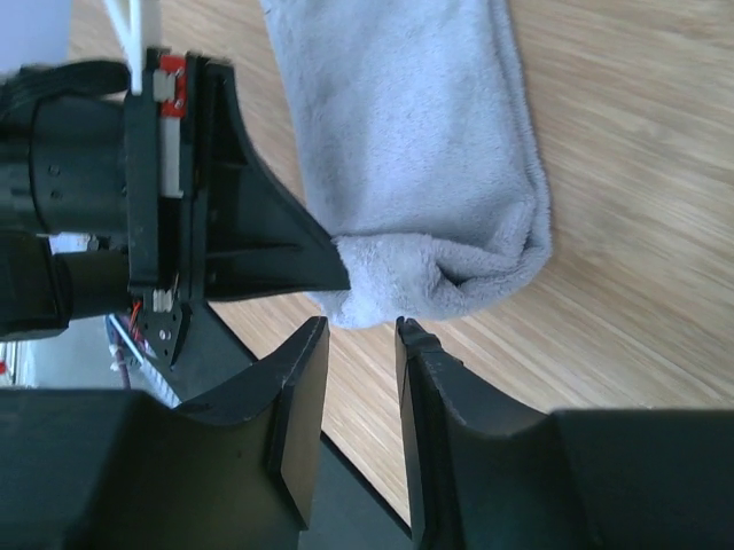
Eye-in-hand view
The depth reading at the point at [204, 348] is 376 mm.
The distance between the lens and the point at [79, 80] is 159 mm.
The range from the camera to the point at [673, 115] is 162 mm.
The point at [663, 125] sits 164 mm from the camera.
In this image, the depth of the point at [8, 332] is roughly 332 mm.
